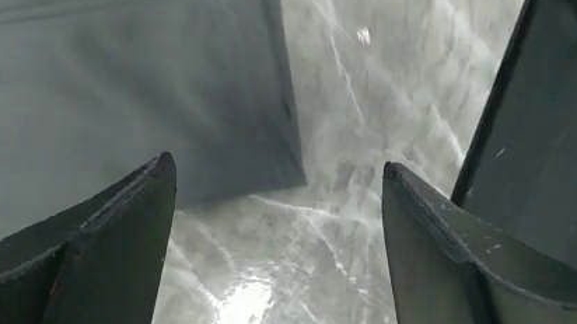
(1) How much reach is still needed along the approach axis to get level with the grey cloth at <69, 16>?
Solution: 10.0 cm.
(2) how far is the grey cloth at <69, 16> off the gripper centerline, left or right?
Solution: 9.6 cm to the left.
